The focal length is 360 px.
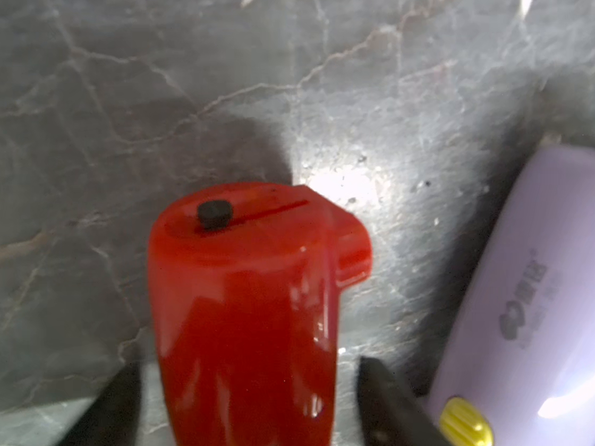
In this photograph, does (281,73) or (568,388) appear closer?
(281,73)

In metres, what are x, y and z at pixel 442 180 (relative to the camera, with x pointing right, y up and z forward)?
(0.037, 0.011, 0.098)

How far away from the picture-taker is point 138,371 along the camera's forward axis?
95 mm

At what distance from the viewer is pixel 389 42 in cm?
7.5

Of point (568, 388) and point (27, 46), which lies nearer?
point (27, 46)

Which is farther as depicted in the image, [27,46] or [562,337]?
[562,337]

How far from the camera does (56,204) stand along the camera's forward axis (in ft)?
0.223

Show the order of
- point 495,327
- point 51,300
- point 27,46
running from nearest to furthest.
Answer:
1. point 27,46
2. point 51,300
3. point 495,327

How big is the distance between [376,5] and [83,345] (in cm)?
10.0

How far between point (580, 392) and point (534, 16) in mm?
80

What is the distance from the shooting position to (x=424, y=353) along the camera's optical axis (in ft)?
0.426

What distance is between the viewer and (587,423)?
9.9 cm

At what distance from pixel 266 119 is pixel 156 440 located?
0.318 ft

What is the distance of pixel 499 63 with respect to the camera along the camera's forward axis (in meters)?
0.087

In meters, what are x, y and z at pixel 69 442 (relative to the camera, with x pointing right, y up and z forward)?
(-0.046, -0.041, 0.071)

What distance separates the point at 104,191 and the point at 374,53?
6.3 centimetres

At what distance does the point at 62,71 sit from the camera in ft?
0.187

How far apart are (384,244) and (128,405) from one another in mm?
75

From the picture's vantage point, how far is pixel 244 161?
0.253 ft

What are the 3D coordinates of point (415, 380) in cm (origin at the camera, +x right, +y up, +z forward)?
(3.9, -5.0, 13.5)

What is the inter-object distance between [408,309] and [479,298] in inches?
0.82

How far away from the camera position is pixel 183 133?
0.070m

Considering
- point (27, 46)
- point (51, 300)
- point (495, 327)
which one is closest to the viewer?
point (27, 46)
